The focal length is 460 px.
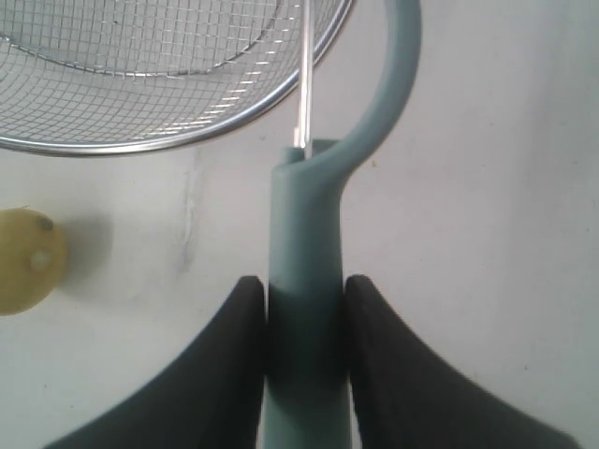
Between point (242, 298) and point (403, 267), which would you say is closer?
point (242, 298)

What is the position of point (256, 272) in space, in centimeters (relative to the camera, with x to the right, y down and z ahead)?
(-2.5, 4.1, 27.6)

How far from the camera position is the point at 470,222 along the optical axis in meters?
0.25

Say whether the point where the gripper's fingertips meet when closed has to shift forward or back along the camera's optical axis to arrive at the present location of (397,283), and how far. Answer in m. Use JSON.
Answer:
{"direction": "forward", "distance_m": 0.141}

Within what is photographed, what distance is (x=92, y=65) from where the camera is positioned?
278 millimetres

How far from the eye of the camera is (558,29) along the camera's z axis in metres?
0.23

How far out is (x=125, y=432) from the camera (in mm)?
61

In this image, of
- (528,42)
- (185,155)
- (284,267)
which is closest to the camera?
(284,267)

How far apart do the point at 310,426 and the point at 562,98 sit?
21.3 cm

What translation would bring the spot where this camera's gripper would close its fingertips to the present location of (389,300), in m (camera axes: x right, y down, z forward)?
(0.050, 0.021, 0.143)

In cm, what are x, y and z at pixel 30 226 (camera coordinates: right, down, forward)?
(-15.2, 1.3, 26.4)

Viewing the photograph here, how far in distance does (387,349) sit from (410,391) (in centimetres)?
1.3

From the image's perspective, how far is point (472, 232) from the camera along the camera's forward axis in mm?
251

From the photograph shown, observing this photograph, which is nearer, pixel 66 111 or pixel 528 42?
pixel 528 42

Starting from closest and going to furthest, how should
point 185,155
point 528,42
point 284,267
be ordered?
point 284,267, point 528,42, point 185,155

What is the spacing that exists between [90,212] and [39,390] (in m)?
0.13

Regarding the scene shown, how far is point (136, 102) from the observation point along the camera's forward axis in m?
0.27

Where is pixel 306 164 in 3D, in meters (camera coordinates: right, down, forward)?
(0.002, -0.009, 0.107)

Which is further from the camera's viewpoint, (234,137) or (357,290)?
(234,137)

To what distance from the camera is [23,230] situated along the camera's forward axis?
0.854 ft

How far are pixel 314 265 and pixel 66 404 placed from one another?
0.29 metres

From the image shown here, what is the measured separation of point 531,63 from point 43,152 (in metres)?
0.25

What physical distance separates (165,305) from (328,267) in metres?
0.21

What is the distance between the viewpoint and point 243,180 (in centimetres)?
27.1

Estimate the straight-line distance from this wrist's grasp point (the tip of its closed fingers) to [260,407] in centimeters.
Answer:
2.1

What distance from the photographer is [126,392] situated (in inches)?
11.88

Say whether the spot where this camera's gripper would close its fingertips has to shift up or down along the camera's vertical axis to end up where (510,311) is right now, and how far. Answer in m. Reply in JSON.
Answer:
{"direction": "down", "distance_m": 0.025}
